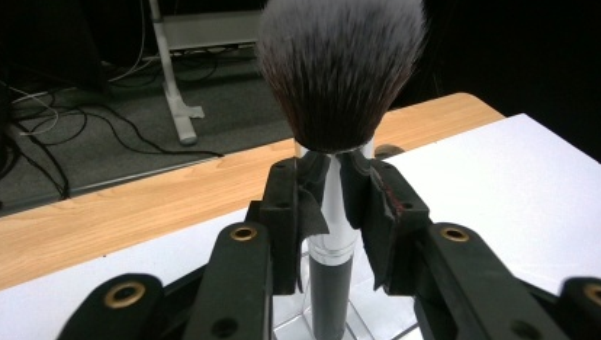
Give me the depth of pixel (35, 100).
(1) 146 cm
(2) 213 cm
Answer:
1
Now find how far pixel (202, 170) is from pixel (25, 105).
(1) 160 cm
(2) 73 cm
Answer:
1
Kindly provide the distance between pixel (423, 252) and pixel (549, 50).
(1) 15 cm
(2) 118 cm
(3) 60 cm
(4) 30 cm
Answer:
2
